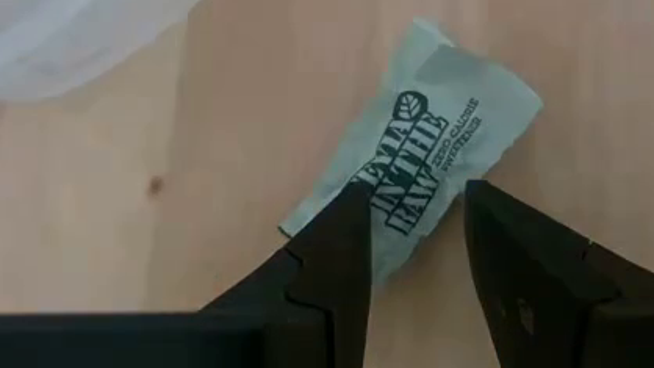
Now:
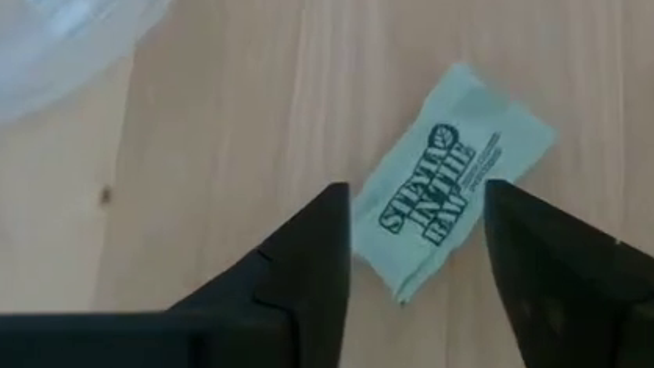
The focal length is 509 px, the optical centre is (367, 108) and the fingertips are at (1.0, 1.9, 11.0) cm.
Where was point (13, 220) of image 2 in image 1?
[59, 210]
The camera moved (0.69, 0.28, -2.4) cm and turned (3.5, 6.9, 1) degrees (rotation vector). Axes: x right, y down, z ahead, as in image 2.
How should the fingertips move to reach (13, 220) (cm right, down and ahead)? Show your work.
Match in image 1: (59, 210)
Lens distortion: small
Corrected for the turn = (59, 210) rotated by (-3.5, -6.9, -1) degrees = (-35, 260)
Parallax in x = -35 - 13 = -48 px
Pixels from centre = -35 - 367 = -402 px
Depth = (focal length × move right - pixels from centre × move ahead) / parallax = (509 × 0.69 - (-402) × (-2.4)) / (-48) = (351.21 - 964.8) / (-48) = -613.59 / (-48) = 12.8 cm
Right of the camera = (x - centre x) × depth / focal length = (13 - 367) × 12.8 / 509 = -8.9 cm
Down from the camera = (y - centre y) × depth / focal length = (220 - 108) × 12.8 / 509 = 2.8 cm
Offset = (right, down, depth) - fingertips = (-8.9, 2.8, 12.8) - (1.0, 1.9, 11.0) = (-9.9, 0.9, 1.8) cm
Between the fingers? no
